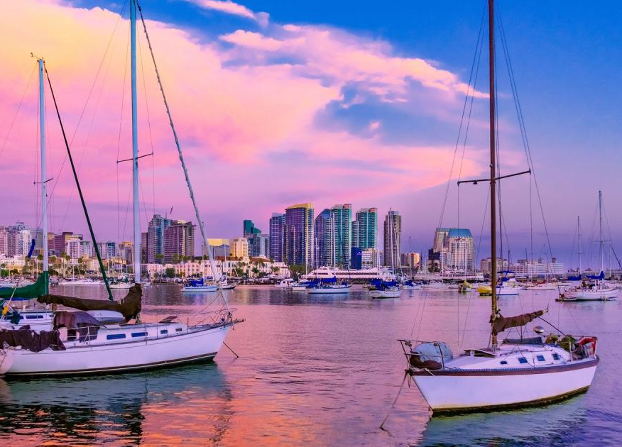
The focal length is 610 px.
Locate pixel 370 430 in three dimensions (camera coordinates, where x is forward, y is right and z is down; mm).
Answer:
(23154, 2272, 7843)

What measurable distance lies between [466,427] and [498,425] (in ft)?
4.33

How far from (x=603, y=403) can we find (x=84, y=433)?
22588mm

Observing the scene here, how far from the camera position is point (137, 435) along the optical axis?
870 inches

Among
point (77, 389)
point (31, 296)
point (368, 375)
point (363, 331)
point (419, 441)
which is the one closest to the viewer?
point (419, 441)

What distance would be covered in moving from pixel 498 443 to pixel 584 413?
679 cm

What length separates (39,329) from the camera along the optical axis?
40.7m

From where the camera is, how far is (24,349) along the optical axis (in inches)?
1218

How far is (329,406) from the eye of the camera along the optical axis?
27.0m

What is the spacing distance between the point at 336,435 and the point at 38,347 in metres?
17.2

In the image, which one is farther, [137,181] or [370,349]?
[370,349]

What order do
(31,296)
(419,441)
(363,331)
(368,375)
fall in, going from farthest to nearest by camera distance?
1. (363,331)
2. (31,296)
3. (368,375)
4. (419,441)

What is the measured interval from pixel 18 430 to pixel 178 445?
6.50 m

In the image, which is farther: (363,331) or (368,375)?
(363,331)

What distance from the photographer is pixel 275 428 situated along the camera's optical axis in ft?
76.6

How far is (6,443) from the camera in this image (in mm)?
20952

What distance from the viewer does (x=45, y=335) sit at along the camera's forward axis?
1227 inches

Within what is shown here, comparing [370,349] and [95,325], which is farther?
[370,349]

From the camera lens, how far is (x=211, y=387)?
101 ft

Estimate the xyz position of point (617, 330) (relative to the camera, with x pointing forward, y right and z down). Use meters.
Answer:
(62.93, 31.52, 11.07)

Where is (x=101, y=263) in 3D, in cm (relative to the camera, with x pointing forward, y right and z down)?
(4406, -1515, 290)

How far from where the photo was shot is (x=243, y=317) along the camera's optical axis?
78492mm

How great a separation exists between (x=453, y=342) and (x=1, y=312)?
115ft
